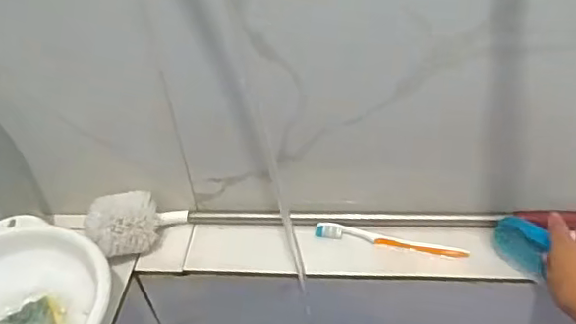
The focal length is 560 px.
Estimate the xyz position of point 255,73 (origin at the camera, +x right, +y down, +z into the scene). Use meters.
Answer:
(-0.032, -0.090, 0.563)

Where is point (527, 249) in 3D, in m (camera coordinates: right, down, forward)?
(0.259, 0.093, 0.597)

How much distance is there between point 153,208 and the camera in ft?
2.191

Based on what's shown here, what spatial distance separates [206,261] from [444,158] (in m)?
0.310

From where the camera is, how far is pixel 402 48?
527mm

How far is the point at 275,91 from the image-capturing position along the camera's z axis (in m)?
0.574

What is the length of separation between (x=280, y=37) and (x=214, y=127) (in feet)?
0.467

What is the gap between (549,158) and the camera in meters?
0.600

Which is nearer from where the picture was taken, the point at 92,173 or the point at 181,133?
the point at 181,133

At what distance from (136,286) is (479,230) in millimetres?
405

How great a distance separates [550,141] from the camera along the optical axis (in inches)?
23.08

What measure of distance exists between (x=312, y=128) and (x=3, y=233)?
34.2 cm

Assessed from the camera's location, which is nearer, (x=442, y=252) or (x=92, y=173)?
(x=442, y=252)

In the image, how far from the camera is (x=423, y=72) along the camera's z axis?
1.783ft

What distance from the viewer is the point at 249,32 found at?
53.2 cm

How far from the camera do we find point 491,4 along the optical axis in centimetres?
48.8

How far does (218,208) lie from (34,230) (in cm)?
20.5

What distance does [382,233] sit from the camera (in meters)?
0.661

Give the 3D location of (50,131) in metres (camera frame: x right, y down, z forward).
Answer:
(-0.270, -0.037, 0.656)

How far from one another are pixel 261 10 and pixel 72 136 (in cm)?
29.6
